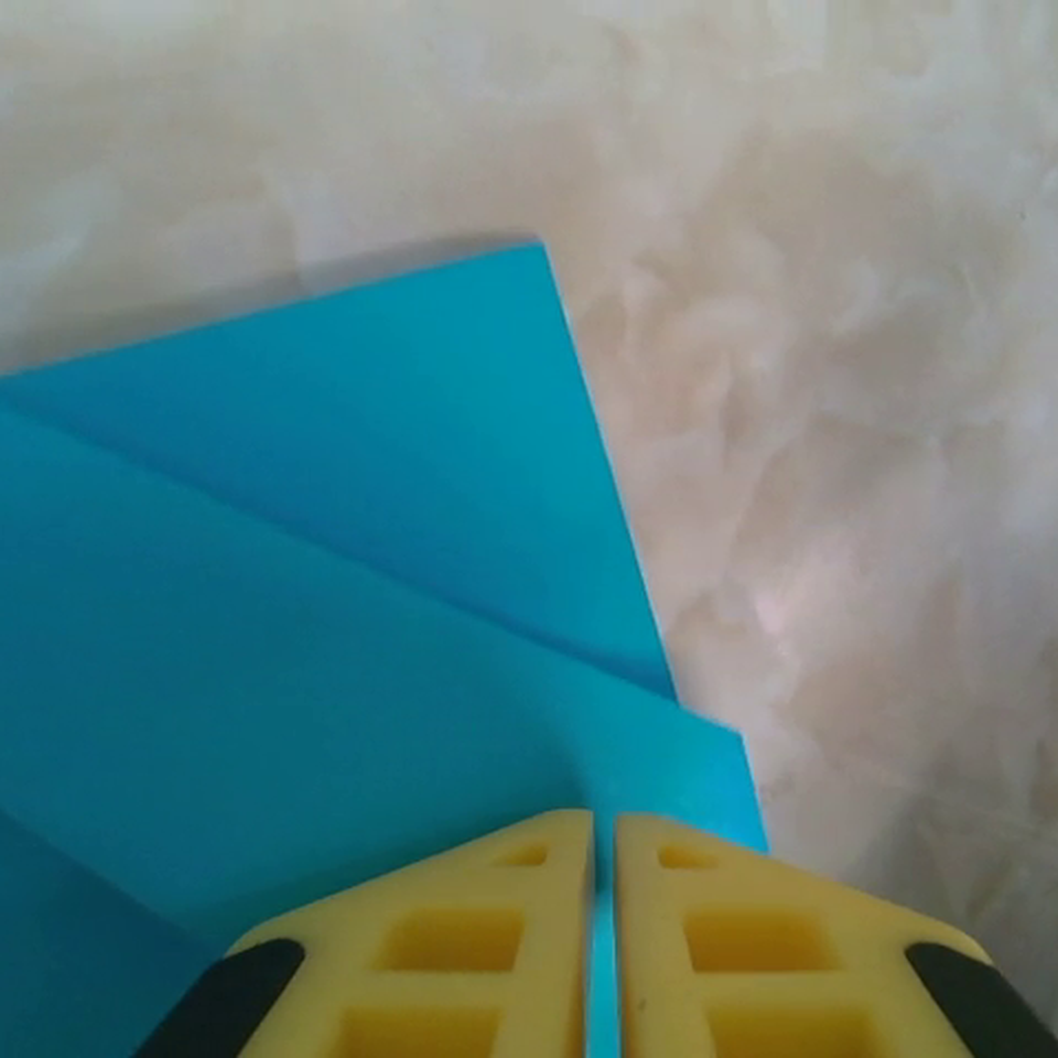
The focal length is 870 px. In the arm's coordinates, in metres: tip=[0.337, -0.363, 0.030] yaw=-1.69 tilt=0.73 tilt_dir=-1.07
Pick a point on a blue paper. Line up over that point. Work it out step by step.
Blue paper: at (400, 419)
Where the gripper would land: (545, 817)
Error right in the picture ≈ -0.019 m
Error up in the picture ≈ 0.046 m
Picture right, in the arm's axes = (cos(yaw), sin(yaw)) = (cos(-1.69), sin(-1.69)) = (-0.119, -0.993)
Picture up, in the arm's axes = (-sin(yaw), cos(yaw)) = (0.993, -0.119)
Move = error right × picture right + error up × picture up = -0.019 × (-0.119, -0.993) + 0.046 × (0.993, -0.119) = (0.048, 0.013) m
New position = tip + move = (0.337, -0.363) + (0.048, 0.013) = (0.385, -0.350) m
Distance to move = √(0.048² + 0.013²) = 0.050 m
Lined up to begin with (within 0.02 m)? 0.050 ≥ 0.02, so no
